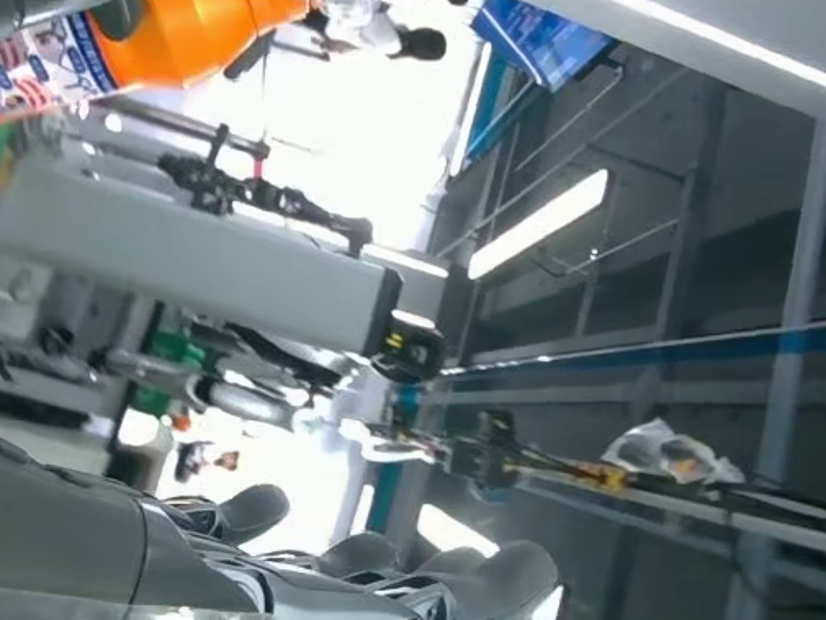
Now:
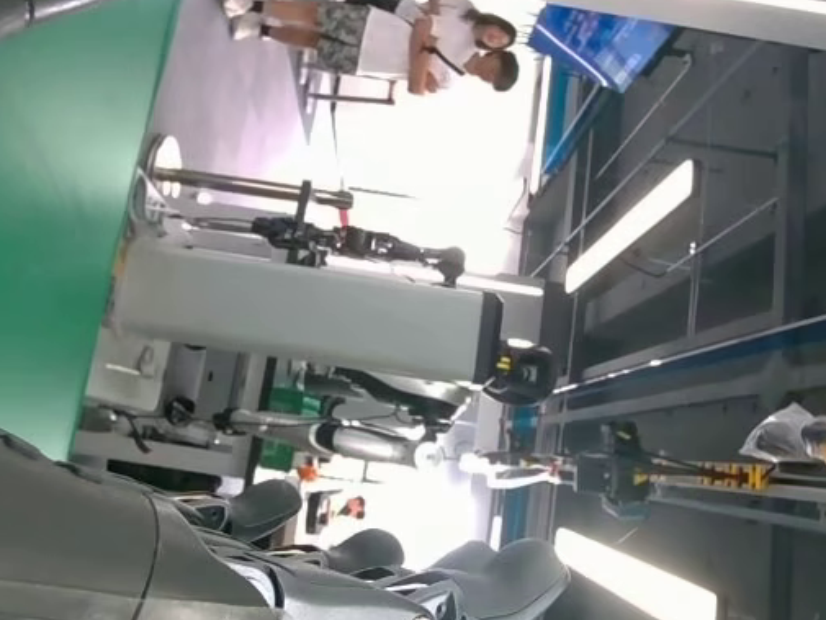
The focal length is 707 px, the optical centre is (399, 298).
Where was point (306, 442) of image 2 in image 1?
[183, 392]
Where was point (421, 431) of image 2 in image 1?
[303, 395]
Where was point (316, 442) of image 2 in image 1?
[193, 394]
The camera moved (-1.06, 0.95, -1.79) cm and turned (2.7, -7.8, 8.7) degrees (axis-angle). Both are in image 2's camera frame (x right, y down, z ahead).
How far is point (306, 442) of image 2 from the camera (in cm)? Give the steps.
Match in image 1: (183, 392)
Lens distortion: small
With the camera's turn undone = (183, 392) rotated by (-2.7, 7.8, -8.7) degrees = (302, 447)
Shift in y = 447 - 442 = 5 px, too small to triangulate
Depth by eye ≈ 181.8 cm
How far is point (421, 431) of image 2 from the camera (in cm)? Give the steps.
Match in image 1: (303, 395)
Lens distortion: small
With the camera's turn undone = (303, 395) rotated by (-2.7, 7.8, -8.7) degrees = (417, 434)
Shift in x = 417 - 421 = -4 px, too small to triangulate
Depth by eye ≈ 184.8 cm
